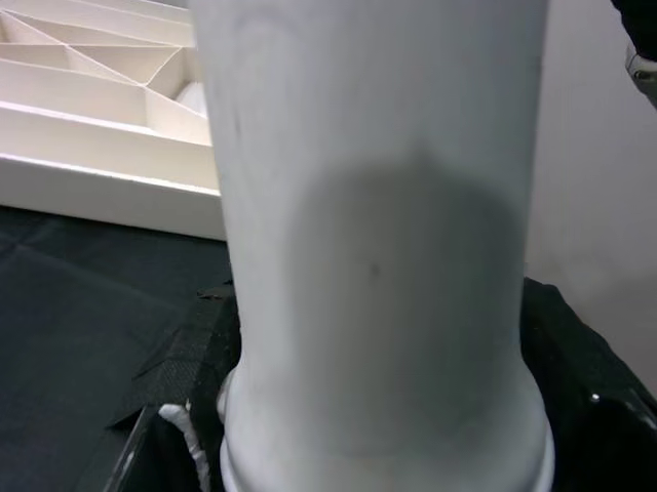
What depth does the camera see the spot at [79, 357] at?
181 millimeters

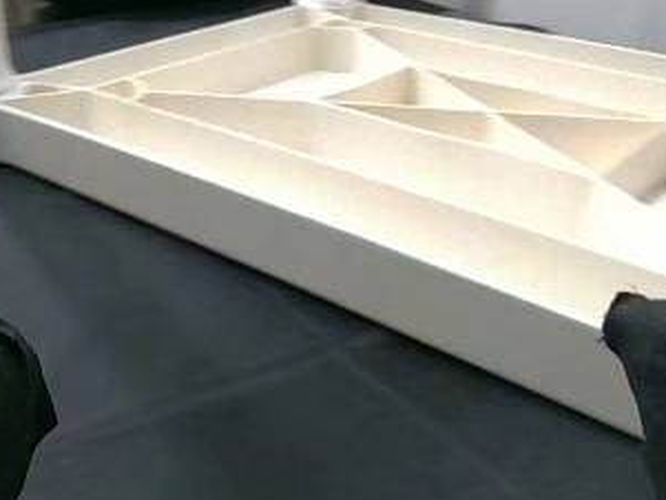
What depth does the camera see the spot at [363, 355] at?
342 millimeters

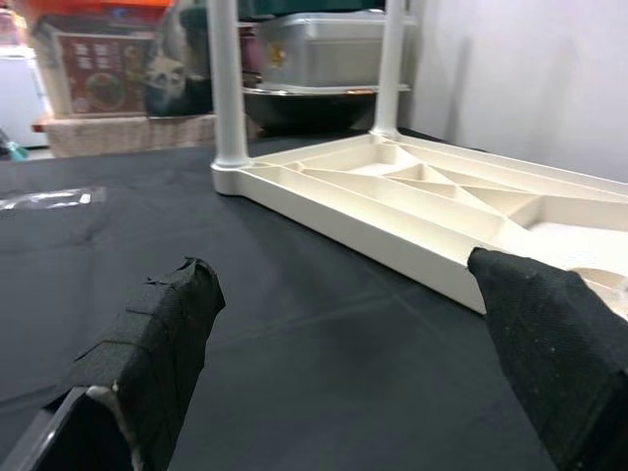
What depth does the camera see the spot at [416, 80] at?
883 millimeters

